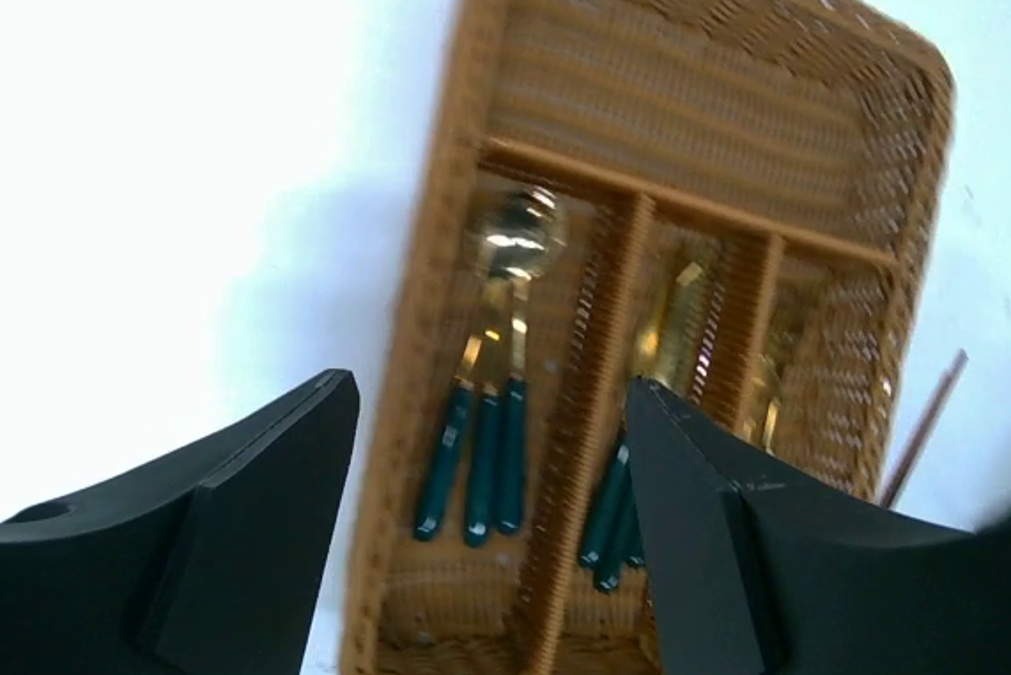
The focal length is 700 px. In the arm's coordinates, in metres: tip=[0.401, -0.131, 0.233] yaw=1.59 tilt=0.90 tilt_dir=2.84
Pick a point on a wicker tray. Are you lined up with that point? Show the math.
Wicker tray: at (712, 101)
Going straight down, the gripper lands at: (342, 325)
Offset right in the image ≈ 0.209 m
Offset up in the image ≈ 0.129 m
Image right, in the arm's axes = (cos(yaw), sin(yaw)) = (cos(1.59), sin(1.59)) = (-0.019, 1.000)
Image up, in the arm's axes = (-sin(yaw), cos(yaw)) = (-1.000, -0.019)
Move = offset right · image right + offset up · image up = 0.209 · (-0.019, 1.000) + 0.129 · (-1.000, -0.019) = (-0.133, 0.207) m
New position = tip + move = (0.401, -0.131) + (-0.133, 0.207) = (0.268, 0.076) m
Length of the move = √((-0.133)² + 0.207²) = 0.246 m
Lined up (within 0.02 m)? 0.246 ≥ 0.02, so no
